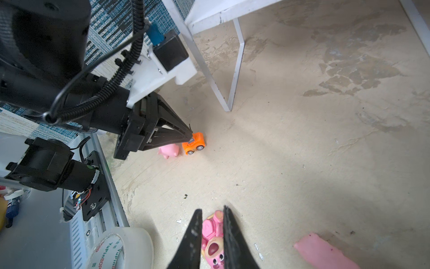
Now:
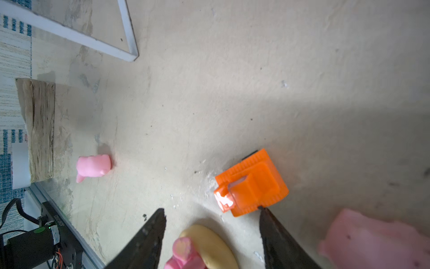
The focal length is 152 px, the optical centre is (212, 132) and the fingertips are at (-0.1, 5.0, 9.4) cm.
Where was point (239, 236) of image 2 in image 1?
[249, 231]
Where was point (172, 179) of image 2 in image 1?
[219, 182]
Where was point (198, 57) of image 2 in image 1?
[265, 131]
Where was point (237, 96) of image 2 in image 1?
[278, 159]
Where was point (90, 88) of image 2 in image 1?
[187, 107]
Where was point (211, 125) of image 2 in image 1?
[258, 165]
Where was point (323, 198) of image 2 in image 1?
[304, 227]
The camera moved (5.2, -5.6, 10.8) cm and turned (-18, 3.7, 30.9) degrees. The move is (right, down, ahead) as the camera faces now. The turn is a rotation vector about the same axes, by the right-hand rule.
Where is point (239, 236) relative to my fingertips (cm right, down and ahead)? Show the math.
In image 1: (249, 231)
Lens distortion: small
Corrected for the turn = (249, 231) rotated by (18, -3.7, -30.9) degrees = (263, 149)
Disparity in y = 149 - 236 = -87 px
Pixels from centre = 149 - 132 = 17 px
Depth = (focal length * move down - pixels from centre * move ahead) / disparity = (152 * (-5.6) - 17 * 10.8) / (-87) = (-851.2 - 183.6) / (-87) = -1034.8 / (-87) = 11.9 cm
Right of the camera ≈ 2.2 cm
Down from the camera ≈ 7.6 cm
Offset = (right, down, depth) - fingertips = (2.2, 7.6, 11.9) - (-0.1, 5.0, 9.4) = (2.3, 2.6, 2.5) cm
Is that point where the fingertips would close? no
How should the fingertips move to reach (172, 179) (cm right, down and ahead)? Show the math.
In image 1: (219, 182)
Lens distortion: small
Corrected for the turn = (219, 182) rotated by (18, -3.7, -30.9) degrees = (221, 127)
Disparity in y = 127 - 179 = -52 px
Pixels from centre = 127 - 132 = -5 px
Depth = (focal length * move down - pixels from centre * move ahead) / disparity = (152 * (-5.6) - (-5) * 10.8) / (-52) = (-851.2 - (-54)) / (-52) = -797.2 / (-52) = 15.3 cm
Right of the camera ≈ -4.0 cm
Down from the camera ≈ 4.4 cm
Offset = (right, down, depth) - fingertips = (-4.0, 4.4, 15.3) - (-0.1, 5.0, 9.4) = (-3.9, -0.6, 5.9) cm
Is that point where the fingertips would close? no
